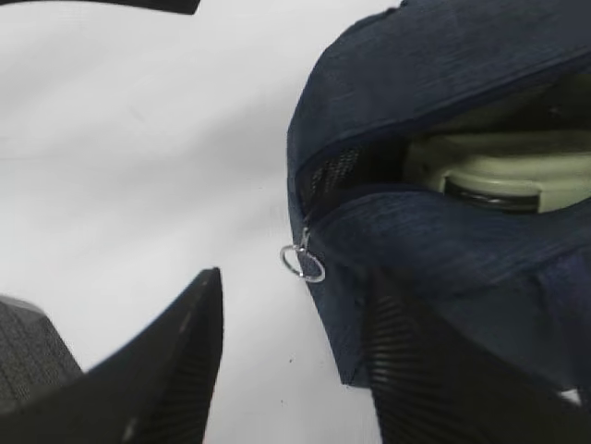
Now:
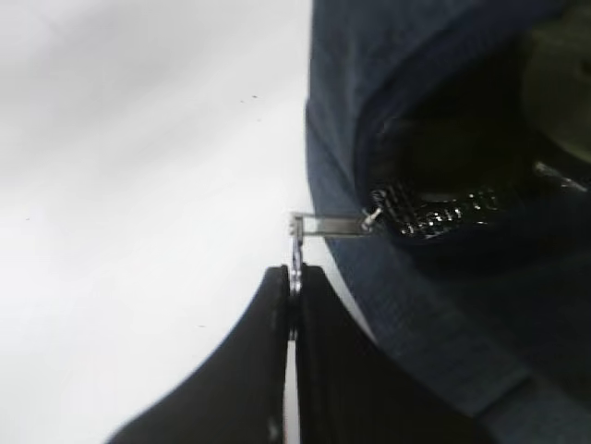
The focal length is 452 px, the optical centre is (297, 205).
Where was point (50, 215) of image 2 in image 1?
[143, 236]
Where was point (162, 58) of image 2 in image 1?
[222, 145]
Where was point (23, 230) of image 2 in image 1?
[125, 244]
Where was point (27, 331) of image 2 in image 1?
[124, 303]
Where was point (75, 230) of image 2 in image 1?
[157, 247]
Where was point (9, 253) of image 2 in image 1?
[116, 257]
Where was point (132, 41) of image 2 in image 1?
[204, 132]
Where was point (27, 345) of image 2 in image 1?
[123, 311]
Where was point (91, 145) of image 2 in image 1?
[172, 196]
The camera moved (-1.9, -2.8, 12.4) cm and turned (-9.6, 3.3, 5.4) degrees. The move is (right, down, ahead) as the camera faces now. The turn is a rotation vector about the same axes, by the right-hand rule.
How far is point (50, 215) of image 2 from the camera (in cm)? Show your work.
In image 1: (143, 236)
Lens distortion: small
Corrected for the turn = (143, 236) rotated by (9.6, -3.3, -5.4) degrees = (113, 176)
Shift in x = 113 - 50 = 63 px
Pixels from centre = 113 - 297 = -184 px
Depth = (focal length * move right - pixels from centre * move ahead) / shift = (452 * (-1.9) - (-184) * 12.4) / 63 = (-858.8 - (-2281.6)) / 63 = 1422.8 / 63 = 22.6 cm
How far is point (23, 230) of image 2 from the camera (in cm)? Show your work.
In image 1: (125, 244)
Lens distortion: small
Corrected for the turn = (125, 244) rotated by (9.6, -3.3, -5.4) degrees = (96, 186)
Shift in x = 96 - 23 = 73 px
Pixels from centre = 96 - 297 = -201 px
Depth = (focal length * move right - pixels from centre * move ahead) / shift = (452 * (-1.9) - (-201) * 12.4) / 73 = (-858.8 - (-2492.4)) / 73 = 1633.6 / 73 = 22.4 cm
